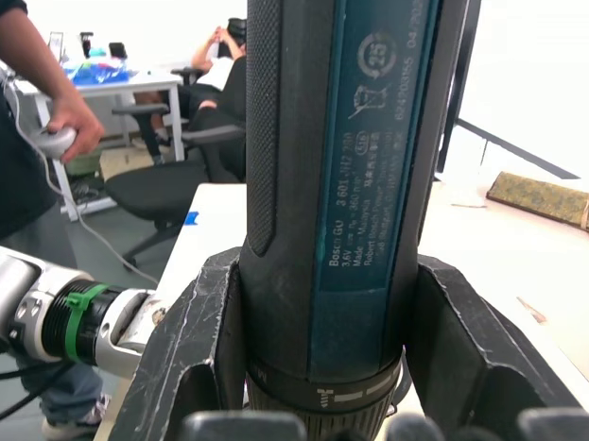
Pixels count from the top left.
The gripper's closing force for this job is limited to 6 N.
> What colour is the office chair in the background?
The office chair is black.
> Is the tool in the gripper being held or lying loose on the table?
It is being held between the gripper's jaws.
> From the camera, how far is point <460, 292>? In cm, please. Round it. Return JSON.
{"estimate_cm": 7}
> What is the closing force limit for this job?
6 N
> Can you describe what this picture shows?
A gripper holds a dark Bosch tool with a teal label panel above a pale table, with part of a robot arm, an office chair and people in the background.
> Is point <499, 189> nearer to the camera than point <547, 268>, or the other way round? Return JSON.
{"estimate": "point <547, 268>"}
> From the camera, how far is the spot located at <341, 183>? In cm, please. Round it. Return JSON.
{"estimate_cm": 6}
